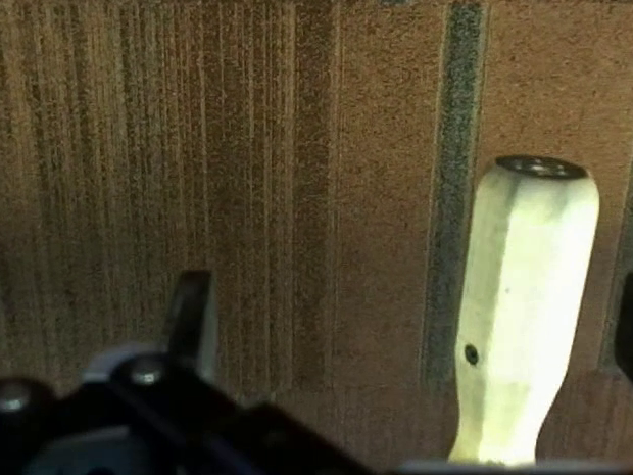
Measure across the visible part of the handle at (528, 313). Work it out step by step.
Real size ≈ 3.4 cm
Edge pixels: (461, 305), (577, 319)
Apparent size = sqrt((577 - 461)^2 + (319 - 305)^2) = 117 px
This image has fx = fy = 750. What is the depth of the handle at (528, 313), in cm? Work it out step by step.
Distance = focal length * real size / apparent size = 750 * 3.4 / 117 = 21.8 cm
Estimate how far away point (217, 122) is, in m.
0.995
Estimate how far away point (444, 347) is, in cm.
117.2
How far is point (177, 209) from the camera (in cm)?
102.9
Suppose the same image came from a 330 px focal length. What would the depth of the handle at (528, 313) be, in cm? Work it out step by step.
Distance = focal length * real size / apparent size = 330 * 3.4 / 117 = 9.6 cm
